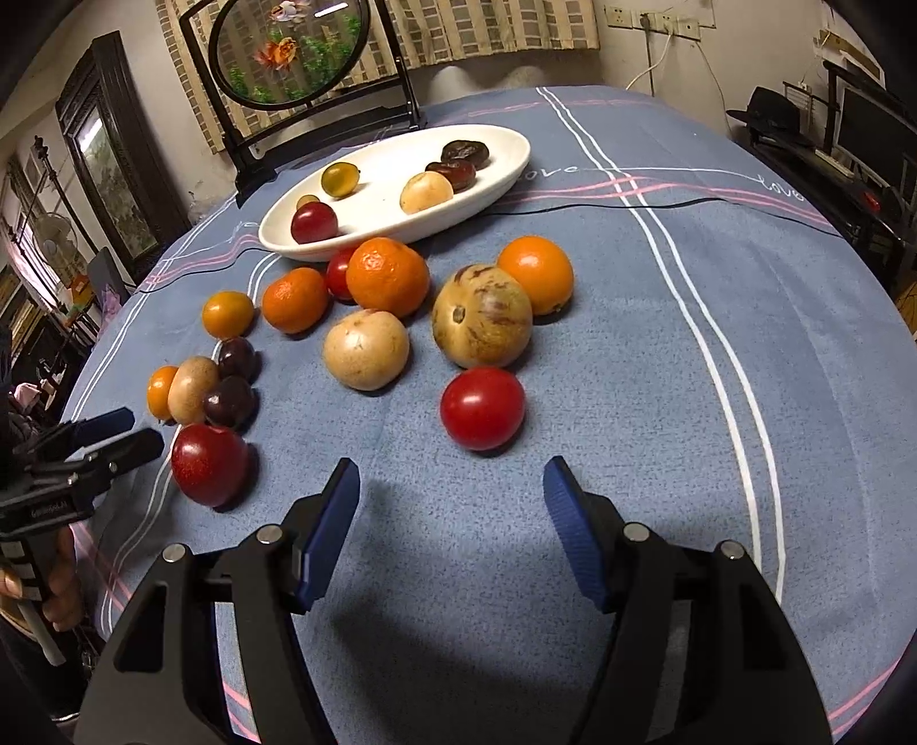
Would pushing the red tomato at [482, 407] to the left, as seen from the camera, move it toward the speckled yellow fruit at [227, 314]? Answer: Yes
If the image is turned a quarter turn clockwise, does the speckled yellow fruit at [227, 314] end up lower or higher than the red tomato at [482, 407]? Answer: Higher
